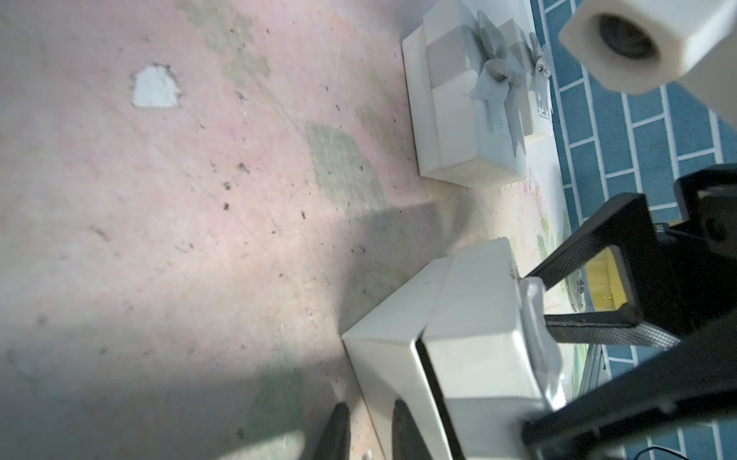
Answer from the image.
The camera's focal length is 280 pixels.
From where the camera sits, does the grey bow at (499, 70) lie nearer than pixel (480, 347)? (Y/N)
N.

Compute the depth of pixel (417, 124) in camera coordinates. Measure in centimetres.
About 14.8 cm.

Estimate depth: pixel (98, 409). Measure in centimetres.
About 5.4 cm.

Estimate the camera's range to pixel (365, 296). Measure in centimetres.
About 10.8 cm.

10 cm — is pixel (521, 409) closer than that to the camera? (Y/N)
Y.

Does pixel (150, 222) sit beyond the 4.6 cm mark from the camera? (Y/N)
Y.

